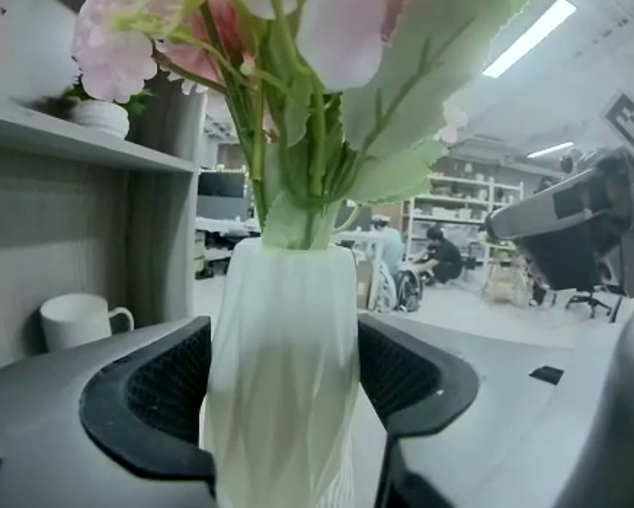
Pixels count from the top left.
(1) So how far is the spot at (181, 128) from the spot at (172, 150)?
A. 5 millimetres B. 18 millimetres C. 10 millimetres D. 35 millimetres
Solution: D.
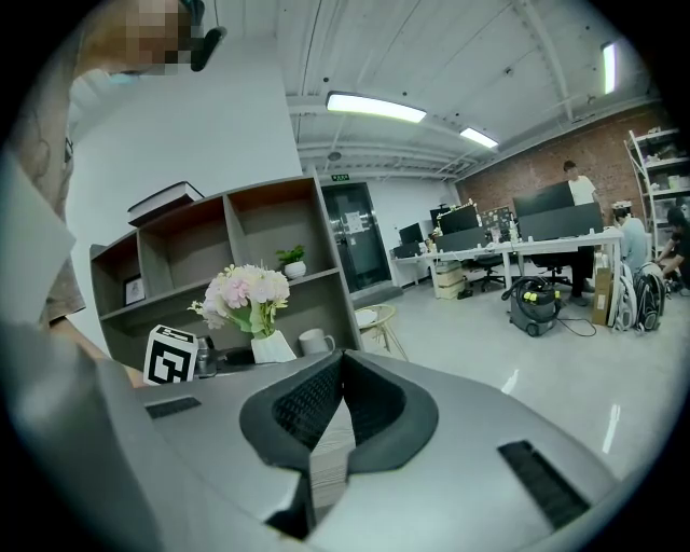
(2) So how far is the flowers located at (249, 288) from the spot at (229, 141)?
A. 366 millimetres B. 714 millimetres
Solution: B.
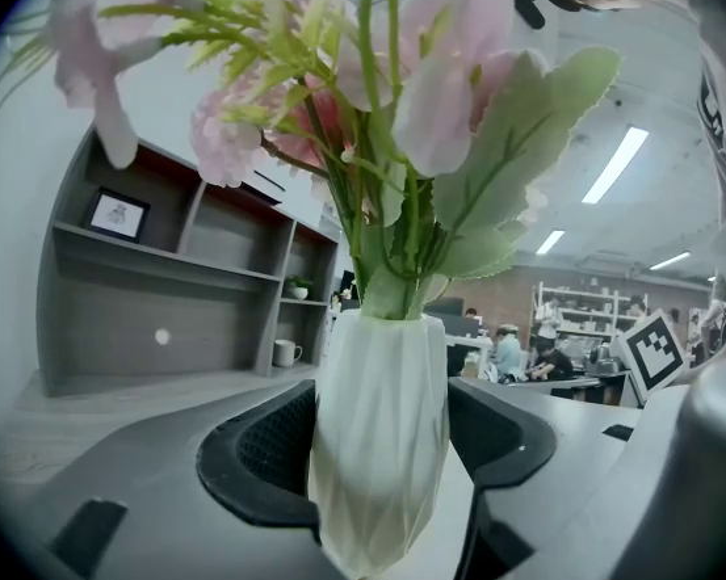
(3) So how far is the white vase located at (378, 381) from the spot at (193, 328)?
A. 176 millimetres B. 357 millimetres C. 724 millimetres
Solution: C.
